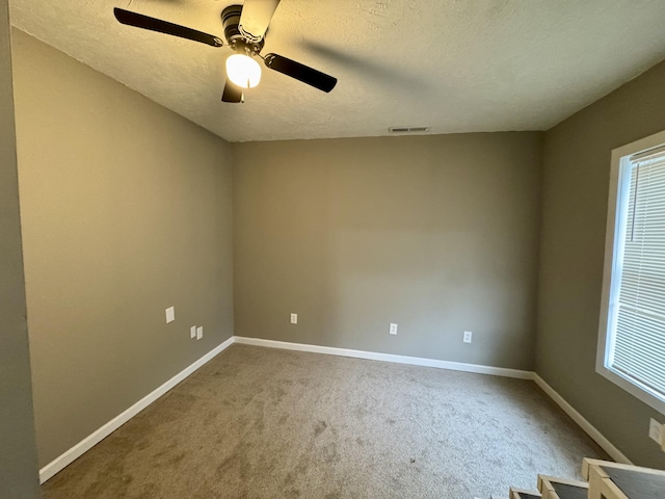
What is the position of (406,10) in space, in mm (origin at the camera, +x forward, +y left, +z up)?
(1294, -343, 1102)

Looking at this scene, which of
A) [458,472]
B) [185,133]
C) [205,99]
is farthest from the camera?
[185,133]

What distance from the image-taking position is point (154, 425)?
2061mm

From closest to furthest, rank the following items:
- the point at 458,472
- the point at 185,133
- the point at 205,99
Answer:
the point at 458,472, the point at 205,99, the point at 185,133

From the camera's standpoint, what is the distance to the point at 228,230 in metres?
3.34

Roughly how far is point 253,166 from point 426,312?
2576mm

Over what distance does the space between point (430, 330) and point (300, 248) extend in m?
1.70

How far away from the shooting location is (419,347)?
306 centimetres

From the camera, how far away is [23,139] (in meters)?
1.47

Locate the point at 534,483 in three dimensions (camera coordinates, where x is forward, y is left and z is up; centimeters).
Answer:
(167, -121, -140)

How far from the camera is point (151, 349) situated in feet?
7.61

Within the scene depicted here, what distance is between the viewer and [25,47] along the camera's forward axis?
1.47 meters

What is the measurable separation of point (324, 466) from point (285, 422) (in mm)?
488

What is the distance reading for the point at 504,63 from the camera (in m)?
1.67

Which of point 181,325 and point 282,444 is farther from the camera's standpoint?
point 181,325

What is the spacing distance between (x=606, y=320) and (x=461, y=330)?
1.20m

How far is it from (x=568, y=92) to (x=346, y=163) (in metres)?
1.89

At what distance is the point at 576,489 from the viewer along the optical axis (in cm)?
113

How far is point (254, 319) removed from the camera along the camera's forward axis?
3.46 meters

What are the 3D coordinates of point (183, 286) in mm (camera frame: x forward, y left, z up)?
(2660, 1416, -350)

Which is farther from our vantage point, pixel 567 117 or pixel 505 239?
pixel 505 239

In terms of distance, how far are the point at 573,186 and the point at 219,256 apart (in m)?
3.44

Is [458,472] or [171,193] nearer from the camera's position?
[458,472]
